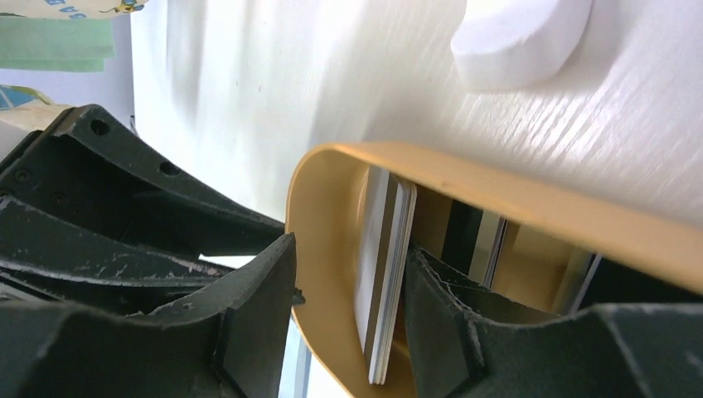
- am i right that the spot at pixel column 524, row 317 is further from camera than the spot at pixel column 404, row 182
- No
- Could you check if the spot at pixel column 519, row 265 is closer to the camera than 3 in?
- No
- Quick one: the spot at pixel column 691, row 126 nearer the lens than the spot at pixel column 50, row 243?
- Yes
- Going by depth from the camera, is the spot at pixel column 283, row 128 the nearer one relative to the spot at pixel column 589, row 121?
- No
